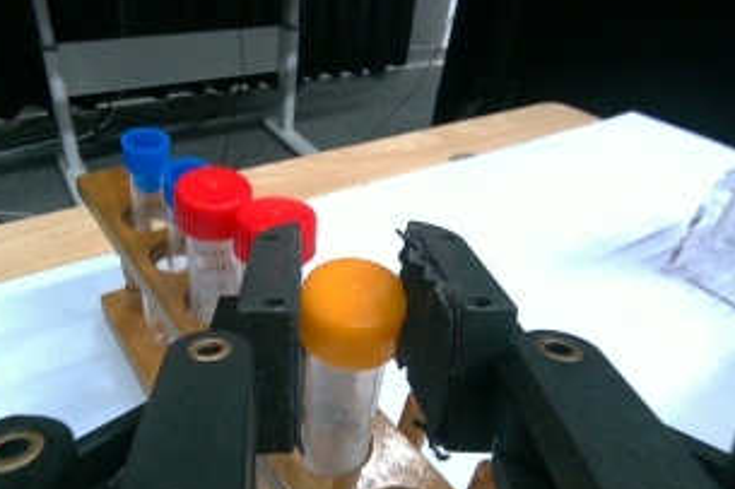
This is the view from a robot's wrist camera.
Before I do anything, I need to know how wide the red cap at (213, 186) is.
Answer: 1.7 cm
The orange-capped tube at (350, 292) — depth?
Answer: 9.1 cm
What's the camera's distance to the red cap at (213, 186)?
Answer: 14.1 cm
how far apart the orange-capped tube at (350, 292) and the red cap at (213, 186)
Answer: 6.5 cm
